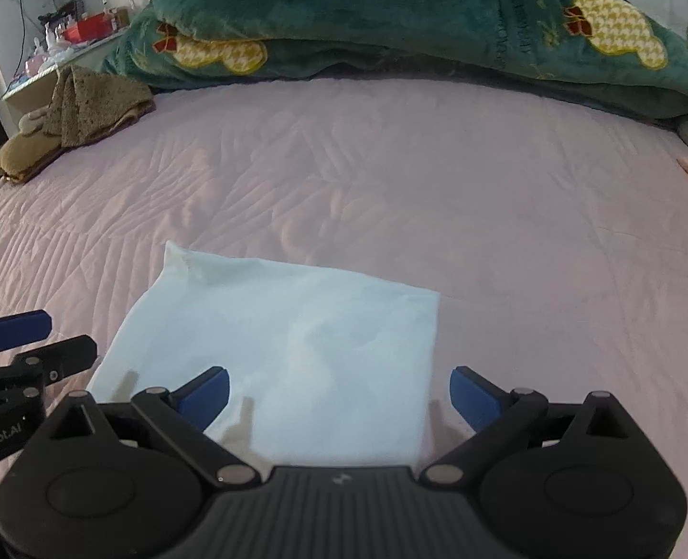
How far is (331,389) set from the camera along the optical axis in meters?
0.189

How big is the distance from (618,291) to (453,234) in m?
0.171

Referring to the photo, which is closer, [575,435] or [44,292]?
[575,435]

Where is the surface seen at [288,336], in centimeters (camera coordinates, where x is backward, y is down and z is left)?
(-21.7, 3.5, 3.5)

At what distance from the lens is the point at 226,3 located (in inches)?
18.75

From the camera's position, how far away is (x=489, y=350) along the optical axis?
0.232m

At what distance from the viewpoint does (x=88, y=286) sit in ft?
0.926

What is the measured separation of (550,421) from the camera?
0.078 metres

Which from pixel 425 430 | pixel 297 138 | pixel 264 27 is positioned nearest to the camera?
pixel 425 430

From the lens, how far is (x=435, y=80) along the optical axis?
60.7cm

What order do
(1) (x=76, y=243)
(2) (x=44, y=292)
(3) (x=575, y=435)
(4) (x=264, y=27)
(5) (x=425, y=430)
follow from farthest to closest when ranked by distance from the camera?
(4) (x=264, y=27), (1) (x=76, y=243), (2) (x=44, y=292), (5) (x=425, y=430), (3) (x=575, y=435)

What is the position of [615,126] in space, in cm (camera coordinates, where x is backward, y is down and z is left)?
(-51.2, -31.2, -54.7)

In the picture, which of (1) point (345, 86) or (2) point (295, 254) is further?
(1) point (345, 86)

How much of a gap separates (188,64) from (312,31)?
0.943 feet

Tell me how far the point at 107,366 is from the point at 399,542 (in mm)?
228

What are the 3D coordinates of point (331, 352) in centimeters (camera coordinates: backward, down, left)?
(-20.5, 4.3, 0.7)

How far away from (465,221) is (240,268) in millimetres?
210

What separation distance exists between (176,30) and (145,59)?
109 millimetres

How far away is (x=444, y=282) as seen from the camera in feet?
0.899

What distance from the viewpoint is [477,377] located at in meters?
0.122

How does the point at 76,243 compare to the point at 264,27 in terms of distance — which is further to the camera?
the point at 264,27

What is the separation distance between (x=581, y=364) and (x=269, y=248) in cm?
27.4

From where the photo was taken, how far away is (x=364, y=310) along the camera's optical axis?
0.223m
